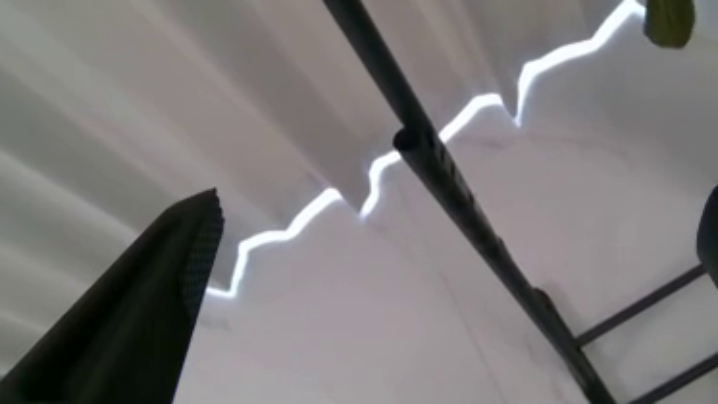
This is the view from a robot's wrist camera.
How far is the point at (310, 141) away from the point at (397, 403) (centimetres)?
56.2 centimetres.
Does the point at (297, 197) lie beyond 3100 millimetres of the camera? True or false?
False.
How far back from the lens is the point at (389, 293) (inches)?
51.9 inches.
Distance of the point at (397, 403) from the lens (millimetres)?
1191 millimetres.
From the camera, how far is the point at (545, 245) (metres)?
1.205 metres.
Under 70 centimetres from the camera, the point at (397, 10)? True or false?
False.
